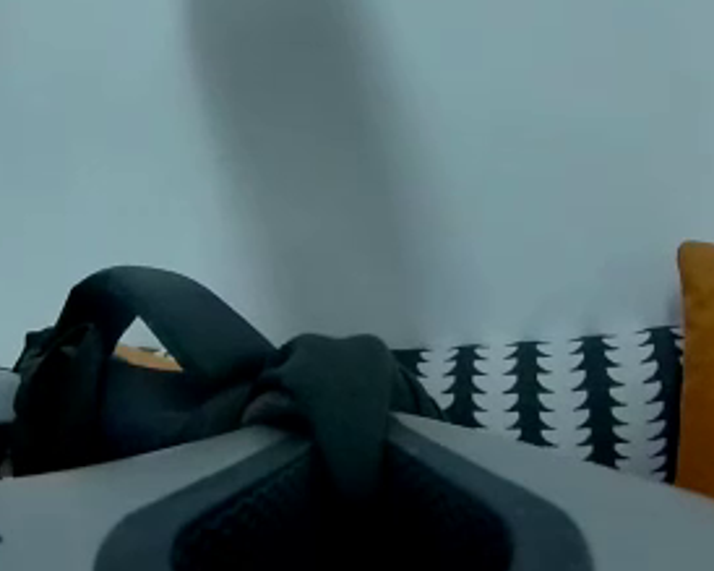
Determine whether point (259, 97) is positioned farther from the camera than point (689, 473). Yep
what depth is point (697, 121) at 243mm
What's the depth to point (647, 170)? 281mm
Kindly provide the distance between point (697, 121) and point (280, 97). 408mm
